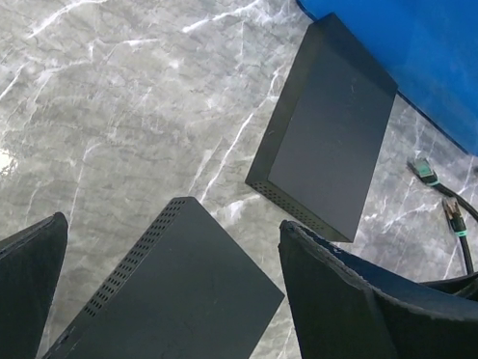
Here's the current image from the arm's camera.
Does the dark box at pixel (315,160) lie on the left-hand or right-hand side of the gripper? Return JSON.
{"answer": "right"}
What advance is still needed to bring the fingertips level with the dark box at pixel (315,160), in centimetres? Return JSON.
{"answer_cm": 11.0}
